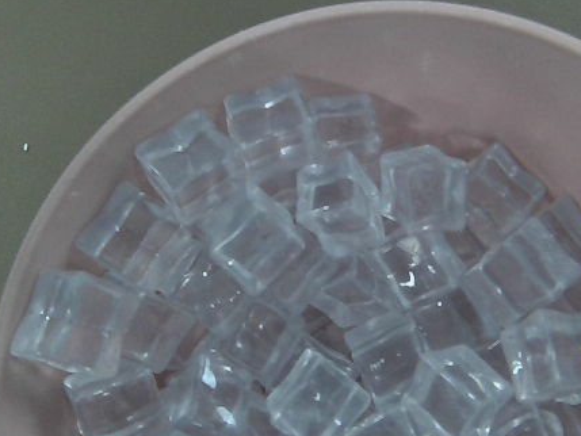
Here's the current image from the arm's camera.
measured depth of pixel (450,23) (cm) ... 16.5
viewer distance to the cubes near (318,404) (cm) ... 18.2
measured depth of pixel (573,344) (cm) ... 17.5
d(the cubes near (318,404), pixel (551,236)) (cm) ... 8.6
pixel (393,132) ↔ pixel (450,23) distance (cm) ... 4.9
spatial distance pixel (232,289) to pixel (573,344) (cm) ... 9.9
